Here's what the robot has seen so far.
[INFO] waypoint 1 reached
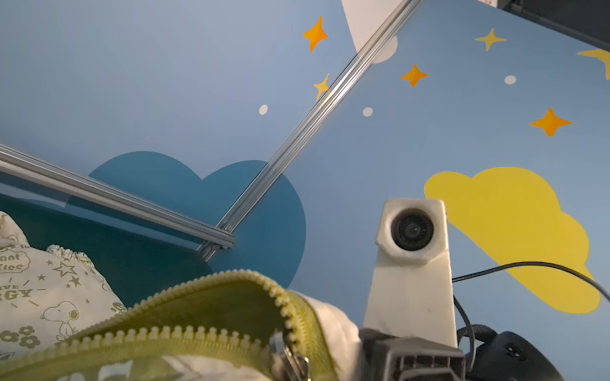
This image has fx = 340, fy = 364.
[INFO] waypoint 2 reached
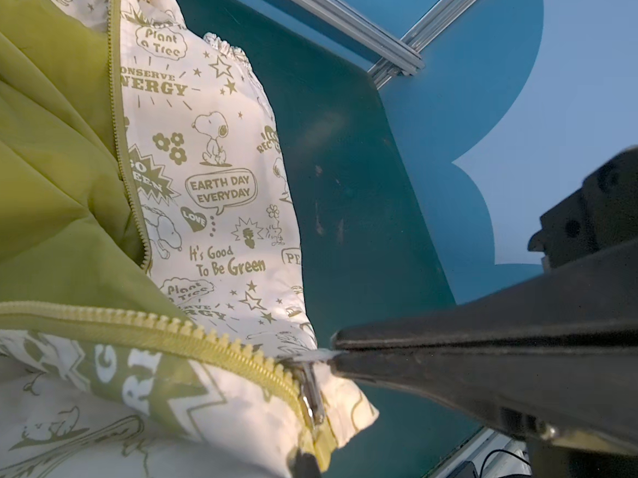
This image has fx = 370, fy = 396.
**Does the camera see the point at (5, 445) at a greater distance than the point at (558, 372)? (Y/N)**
Y.

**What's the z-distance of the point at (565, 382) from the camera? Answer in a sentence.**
As far as I can tell, the point at (565, 382) is 0.081 m from the camera.

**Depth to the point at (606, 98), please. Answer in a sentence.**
The estimated depth of the point at (606, 98) from the camera is 0.631 m.

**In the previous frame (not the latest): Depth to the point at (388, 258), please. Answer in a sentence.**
The point at (388, 258) sits 0.188 m from the camera.

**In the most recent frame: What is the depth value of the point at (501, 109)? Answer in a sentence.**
Measured from the camera, the point at (501, 109) is 0.728 m away.

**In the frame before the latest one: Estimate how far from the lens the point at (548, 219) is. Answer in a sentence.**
The photo places the point at (548, 219) at a depth of 0.703 m.

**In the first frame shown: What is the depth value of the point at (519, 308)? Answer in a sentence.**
The estimated depth of the point at (519, 308) from the camera is 0.677 m.

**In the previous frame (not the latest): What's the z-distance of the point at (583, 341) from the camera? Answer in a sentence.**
The point at (583, 341) lies at roughly 0.633 m from the camera.

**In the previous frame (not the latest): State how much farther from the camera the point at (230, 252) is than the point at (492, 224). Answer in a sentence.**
The depth offset of the point at (230, 252) relative to the point at (492, 224) is 0.195 m.

